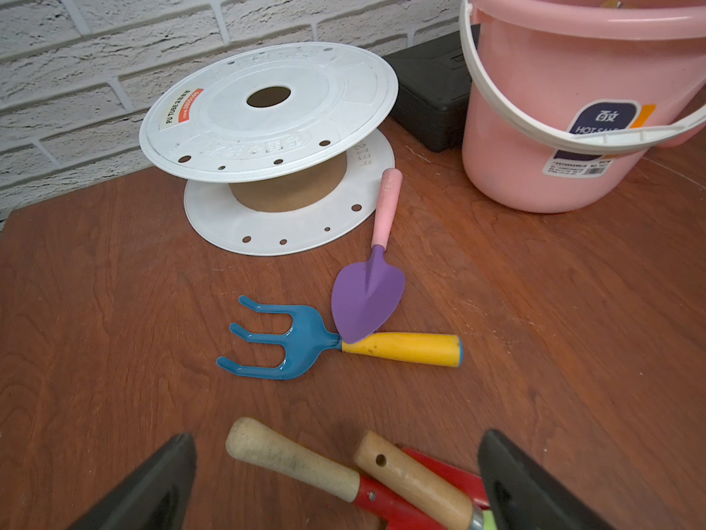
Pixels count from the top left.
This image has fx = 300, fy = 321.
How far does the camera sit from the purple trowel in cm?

About 30.1 centimetres.

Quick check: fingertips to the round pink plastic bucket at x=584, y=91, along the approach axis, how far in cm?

About 19.3 centimetres.

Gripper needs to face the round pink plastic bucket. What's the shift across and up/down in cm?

Right by 18.4 centimetres / up by 10.1 centimetres.

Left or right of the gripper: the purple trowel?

Right.

